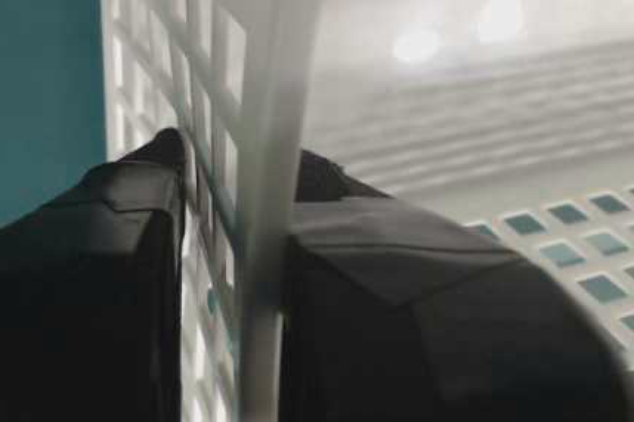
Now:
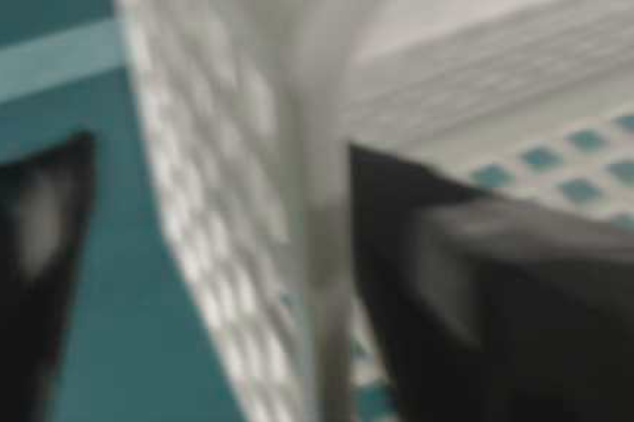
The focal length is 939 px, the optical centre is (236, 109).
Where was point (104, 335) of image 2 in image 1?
out of view
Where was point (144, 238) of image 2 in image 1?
out of view
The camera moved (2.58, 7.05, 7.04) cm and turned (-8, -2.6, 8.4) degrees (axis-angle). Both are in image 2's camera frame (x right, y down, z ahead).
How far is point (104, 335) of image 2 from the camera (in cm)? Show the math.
Same point in image 1: out of view, so can't triangulate
Depth ~ 28.1 cm
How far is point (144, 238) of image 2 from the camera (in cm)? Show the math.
Same point in image 1: out of view, so can't triangulate
Depth ~ 26.7 cm
